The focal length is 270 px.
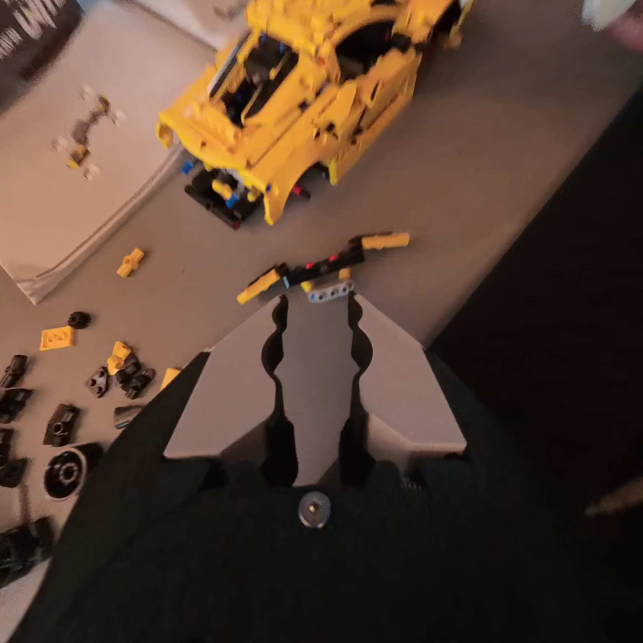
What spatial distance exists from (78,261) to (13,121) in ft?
0.606

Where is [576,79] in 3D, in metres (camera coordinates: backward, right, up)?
(-0.213, 0.202, 0.192)

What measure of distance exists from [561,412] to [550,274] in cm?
7.9

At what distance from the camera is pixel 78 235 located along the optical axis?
22.3 centimetres

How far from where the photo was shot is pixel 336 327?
189 mm

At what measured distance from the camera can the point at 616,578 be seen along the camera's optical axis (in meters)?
0.127

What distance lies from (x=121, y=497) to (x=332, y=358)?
13.8cm

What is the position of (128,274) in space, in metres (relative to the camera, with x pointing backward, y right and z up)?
(-0.215, -0.154, 0.038)

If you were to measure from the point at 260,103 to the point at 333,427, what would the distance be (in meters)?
0.206

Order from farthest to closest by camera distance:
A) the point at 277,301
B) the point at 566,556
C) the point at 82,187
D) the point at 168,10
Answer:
the point at 168,10 > the point at 82,187 > the point at 277,301 > the point at 566,556

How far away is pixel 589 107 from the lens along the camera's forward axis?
0.206m

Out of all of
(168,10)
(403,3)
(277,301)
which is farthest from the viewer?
(168,10)

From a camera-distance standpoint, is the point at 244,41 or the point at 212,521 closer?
the point at 212,521

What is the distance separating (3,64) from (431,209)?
432 millimetres

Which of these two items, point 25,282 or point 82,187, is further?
point 82,187

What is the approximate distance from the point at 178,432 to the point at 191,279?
167 mm

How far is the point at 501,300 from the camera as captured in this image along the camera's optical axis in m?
0.162

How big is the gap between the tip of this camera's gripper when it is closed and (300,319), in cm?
4.5

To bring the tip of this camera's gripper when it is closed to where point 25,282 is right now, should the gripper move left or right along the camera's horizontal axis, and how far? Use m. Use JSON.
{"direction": "left", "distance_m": 0.229}

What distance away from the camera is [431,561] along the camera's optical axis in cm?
4.3

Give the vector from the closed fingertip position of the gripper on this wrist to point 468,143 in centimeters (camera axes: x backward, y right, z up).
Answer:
(-5.8, 11.5, 12.5)

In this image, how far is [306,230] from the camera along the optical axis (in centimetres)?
20.8

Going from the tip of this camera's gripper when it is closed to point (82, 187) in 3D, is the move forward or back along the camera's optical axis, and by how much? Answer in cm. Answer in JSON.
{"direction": "forward", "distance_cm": 8.3}

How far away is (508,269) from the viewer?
170 millimetres

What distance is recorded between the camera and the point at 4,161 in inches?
9.94

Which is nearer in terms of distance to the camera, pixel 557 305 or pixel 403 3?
pixel 557 305

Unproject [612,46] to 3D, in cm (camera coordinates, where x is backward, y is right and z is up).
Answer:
(-21.7, 23.4, 22.1)
